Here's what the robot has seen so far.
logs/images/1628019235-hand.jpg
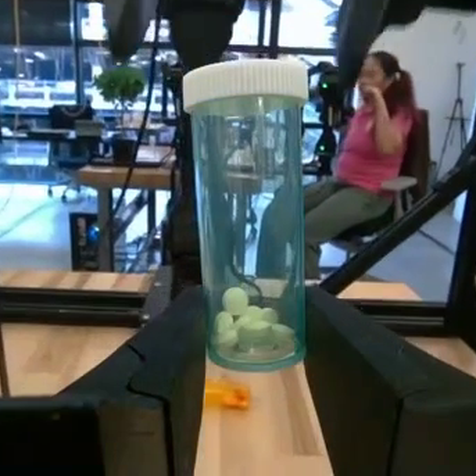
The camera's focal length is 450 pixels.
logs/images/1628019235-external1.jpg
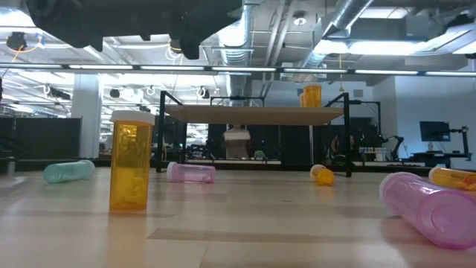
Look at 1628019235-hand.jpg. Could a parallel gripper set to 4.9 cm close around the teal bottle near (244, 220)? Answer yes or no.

Yes

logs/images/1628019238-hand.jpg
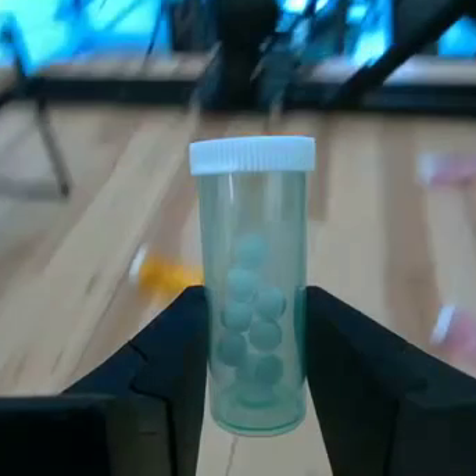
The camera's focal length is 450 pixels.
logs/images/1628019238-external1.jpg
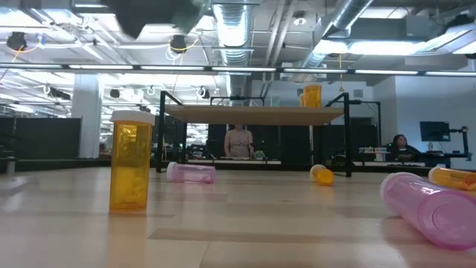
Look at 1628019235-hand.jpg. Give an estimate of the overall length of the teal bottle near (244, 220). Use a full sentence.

Measured along its longest side, the teal bottle near (244, 220) is about 6.7 cm.

